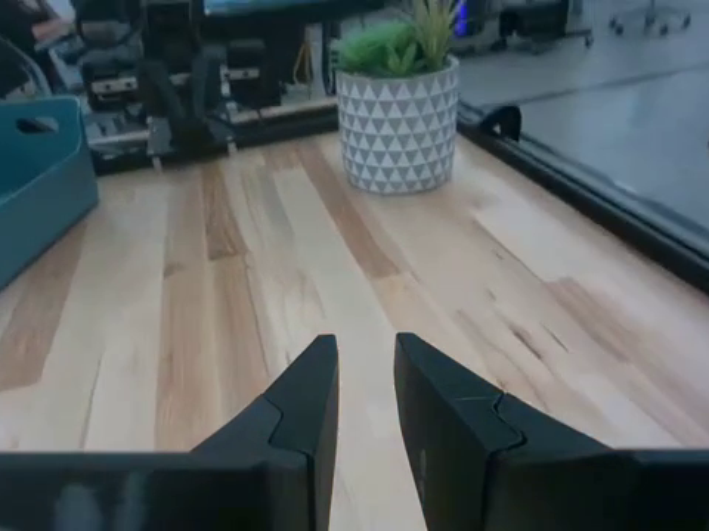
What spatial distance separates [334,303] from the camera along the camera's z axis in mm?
393

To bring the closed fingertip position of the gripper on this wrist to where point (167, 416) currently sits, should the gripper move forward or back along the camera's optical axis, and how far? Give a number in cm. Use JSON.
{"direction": "forward", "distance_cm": 19.6}

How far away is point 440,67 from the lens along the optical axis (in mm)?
503

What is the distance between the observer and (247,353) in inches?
13.83

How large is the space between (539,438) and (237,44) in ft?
1.715

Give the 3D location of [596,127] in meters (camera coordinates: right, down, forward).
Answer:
(1.497, -0.860, 3.087)

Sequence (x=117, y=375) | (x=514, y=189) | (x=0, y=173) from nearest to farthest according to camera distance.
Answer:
(x=117, y=375) < (x=514, y=189) < (x=0, y=173)

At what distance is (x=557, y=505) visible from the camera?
0.151 ft

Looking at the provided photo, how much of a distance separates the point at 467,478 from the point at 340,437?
23.4cm

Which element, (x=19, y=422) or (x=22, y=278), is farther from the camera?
(x=22, y=278)

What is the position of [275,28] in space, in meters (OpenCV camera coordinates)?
(-0.178, -0.531, 1.064)

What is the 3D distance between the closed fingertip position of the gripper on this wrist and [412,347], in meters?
0.016

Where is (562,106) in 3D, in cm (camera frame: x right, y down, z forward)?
(143.3, -110.2, 342.6)

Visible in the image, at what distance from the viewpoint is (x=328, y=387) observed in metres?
0.079

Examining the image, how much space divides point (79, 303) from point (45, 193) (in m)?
0.143

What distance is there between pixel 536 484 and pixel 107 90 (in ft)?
1.793

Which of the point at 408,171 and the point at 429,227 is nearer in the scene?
the point at 429,227

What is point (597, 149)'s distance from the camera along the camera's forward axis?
282.4 cm

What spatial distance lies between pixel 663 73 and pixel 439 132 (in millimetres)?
4157

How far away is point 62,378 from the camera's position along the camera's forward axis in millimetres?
339

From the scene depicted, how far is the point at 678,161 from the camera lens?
8.601 feet

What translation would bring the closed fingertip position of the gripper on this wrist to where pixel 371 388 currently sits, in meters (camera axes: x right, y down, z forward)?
(0.008, 0.062, 0.208)

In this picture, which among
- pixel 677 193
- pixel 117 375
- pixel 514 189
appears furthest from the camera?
pixel 677 193

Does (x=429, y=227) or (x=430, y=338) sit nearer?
(x=430, y=338)

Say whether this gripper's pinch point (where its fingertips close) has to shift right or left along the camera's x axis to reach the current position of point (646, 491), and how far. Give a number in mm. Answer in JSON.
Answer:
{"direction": "right", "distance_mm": 19}

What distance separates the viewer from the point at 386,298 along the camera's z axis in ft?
1.296

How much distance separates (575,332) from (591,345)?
0.015m
